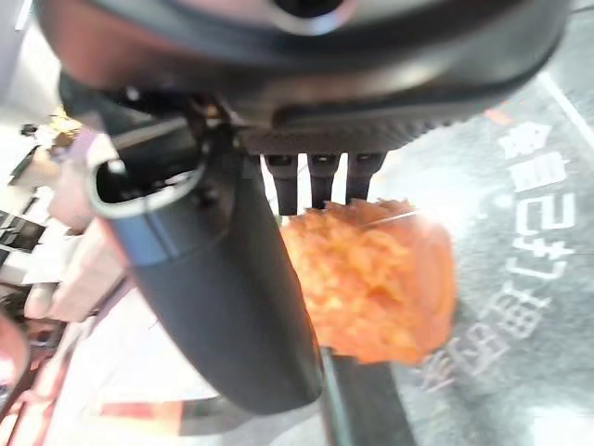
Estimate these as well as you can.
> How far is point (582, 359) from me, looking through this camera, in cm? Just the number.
10.9
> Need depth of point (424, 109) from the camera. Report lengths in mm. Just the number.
49
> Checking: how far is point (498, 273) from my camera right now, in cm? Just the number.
14.1
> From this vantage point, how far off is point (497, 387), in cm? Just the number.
12.5
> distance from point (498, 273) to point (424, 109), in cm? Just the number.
12.9
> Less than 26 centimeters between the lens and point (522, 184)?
yes
